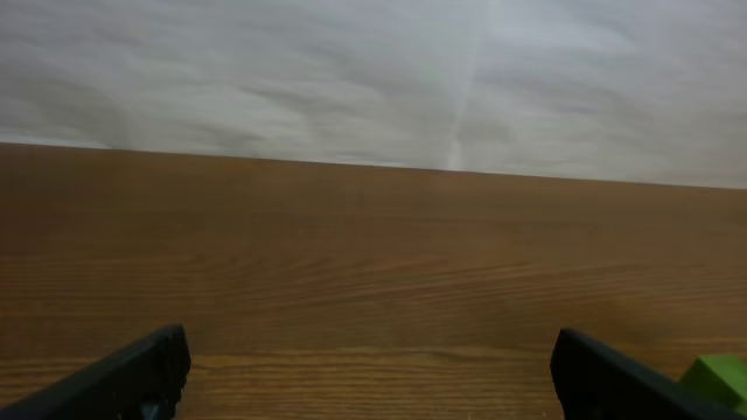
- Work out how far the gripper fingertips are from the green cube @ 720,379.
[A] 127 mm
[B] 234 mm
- B
